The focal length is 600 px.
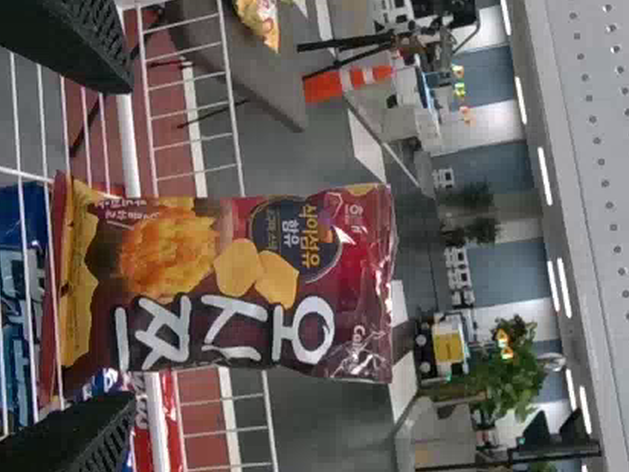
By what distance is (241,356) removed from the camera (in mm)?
423

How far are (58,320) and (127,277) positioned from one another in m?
0.059

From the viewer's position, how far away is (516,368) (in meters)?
7.167

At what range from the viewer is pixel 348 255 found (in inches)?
17.80

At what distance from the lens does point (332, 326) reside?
1.450 feet

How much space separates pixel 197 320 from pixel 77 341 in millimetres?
79

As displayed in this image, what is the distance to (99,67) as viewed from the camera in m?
0.146

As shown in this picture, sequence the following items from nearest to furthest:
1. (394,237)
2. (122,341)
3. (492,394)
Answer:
(122,341)
(394,237)
(492,394)

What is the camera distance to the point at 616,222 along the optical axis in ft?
1.346

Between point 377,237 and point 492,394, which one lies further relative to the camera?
point 492,394

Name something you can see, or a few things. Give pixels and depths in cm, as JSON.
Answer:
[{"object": "chip bag", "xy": [222, 277], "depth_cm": 41.8}]

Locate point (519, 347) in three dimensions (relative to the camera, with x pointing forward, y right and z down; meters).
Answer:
(7.207, 2.529, 1.379)

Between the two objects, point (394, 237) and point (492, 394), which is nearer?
point (394, 237)

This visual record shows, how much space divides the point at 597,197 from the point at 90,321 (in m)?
0.358

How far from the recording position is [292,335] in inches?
16.88

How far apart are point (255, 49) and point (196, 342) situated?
1.217 metres

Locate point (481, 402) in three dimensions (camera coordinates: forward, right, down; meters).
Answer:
(7.234, 2.057, 2.056)

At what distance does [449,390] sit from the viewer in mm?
7121
